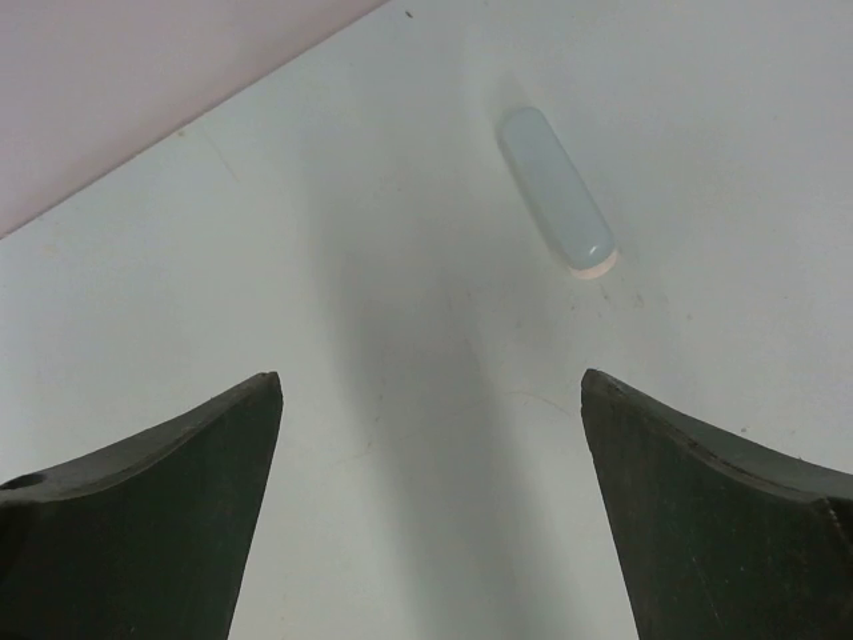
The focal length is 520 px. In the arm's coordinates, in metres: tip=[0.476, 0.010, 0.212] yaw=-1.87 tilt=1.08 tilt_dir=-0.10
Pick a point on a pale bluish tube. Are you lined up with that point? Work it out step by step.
Pale bluish tube: at (576, 230)
Going straight down, the gripper lands at: (536, 394)
Gap right in the picture ≈ 0.031 m
Gap up in the picture ≈ 0.094 m
Picture right, in the arm's axes = (cos(yaw), sin(yaw)) = (cos(-1.87), sin(-1.87)) = (-0.295, -0.956)
Picture up, in the arm's axes = (-sin(yaw), cos(yaw)) = (0.956, -0.295)
Move = gap right × picture right + gap up × picture up = 0.031 × (-0.295, -0.956) + 0.094 × (0.956, -0.295) = (0.081, -0.057) m
New position = tip + move = (0.476, 0.010) + (0.081, -0.057) = (0.557, -0.047) m
Length of the move = √(0.081² + (-0.057)²) = 0.099 m
Lined up (within 0.02 m)? 0.099 ≥ 0.02, so no
